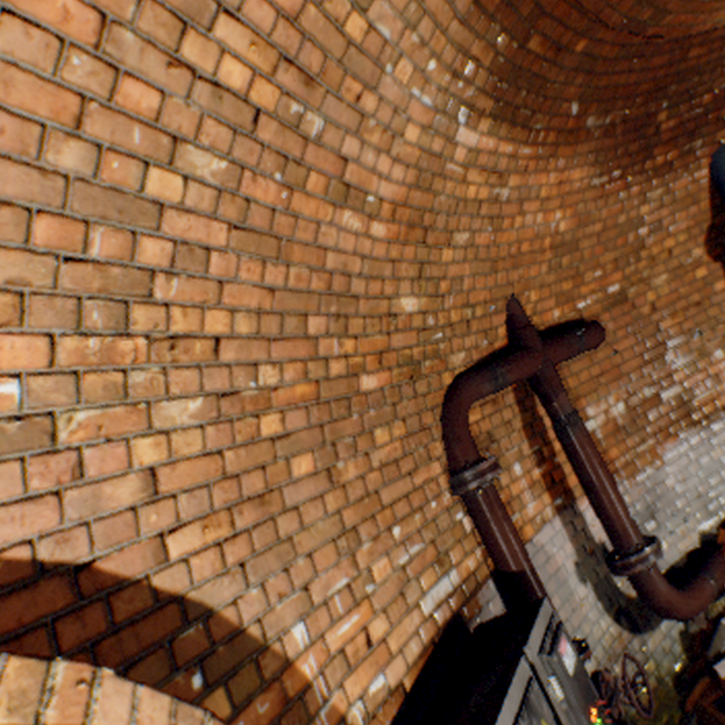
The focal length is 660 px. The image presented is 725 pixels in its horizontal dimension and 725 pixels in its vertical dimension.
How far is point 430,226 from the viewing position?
357 centimetres

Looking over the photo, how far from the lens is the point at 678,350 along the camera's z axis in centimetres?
547

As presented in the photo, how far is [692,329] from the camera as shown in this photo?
5.49m

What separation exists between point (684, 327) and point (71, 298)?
517cm

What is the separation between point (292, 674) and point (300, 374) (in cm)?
109

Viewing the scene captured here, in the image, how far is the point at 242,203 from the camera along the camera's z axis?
224 centimetres

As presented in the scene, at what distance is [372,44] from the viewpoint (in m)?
2.47

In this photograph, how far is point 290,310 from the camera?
2634mm

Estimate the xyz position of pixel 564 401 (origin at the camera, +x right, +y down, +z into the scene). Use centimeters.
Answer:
(140, 27, 439)

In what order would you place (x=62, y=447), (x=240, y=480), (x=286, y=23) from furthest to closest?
1. (x=240, y=480)
2. (x=286, y=23)
3. (x=62, y=447)

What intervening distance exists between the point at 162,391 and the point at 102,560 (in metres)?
0.49

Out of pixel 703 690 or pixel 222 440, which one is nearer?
pixel 222 440

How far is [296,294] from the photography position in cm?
266

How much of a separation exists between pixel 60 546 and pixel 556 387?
3413 millimetres

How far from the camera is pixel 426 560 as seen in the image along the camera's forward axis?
10.9 ft

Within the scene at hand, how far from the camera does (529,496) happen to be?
435 cm

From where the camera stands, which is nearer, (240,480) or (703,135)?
(240,480)

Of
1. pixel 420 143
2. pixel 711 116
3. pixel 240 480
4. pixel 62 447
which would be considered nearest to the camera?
pixel 62 447

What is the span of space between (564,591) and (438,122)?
3011 mm

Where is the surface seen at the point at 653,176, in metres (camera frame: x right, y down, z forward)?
(2.33, -1.48, 4.97)

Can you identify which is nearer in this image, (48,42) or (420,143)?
(48,42)

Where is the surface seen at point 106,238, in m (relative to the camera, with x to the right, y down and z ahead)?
(-0.63, -0.32, 1.78)

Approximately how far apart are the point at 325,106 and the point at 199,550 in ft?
5.18
